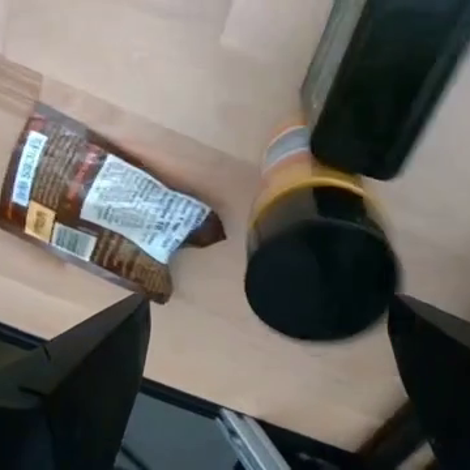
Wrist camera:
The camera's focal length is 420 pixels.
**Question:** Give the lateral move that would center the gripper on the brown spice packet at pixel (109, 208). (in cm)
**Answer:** Something like 8 centimeters left.

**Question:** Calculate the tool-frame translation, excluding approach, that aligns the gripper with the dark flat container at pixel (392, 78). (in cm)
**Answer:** Shift 3 centimeters right and 6 centimeters up.

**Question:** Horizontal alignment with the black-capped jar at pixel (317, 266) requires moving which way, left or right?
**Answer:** Right.

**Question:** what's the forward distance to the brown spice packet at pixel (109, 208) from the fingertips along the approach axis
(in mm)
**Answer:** 122 millimeters ahead.

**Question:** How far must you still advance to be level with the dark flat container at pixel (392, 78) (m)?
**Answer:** It's 0.03 meters.

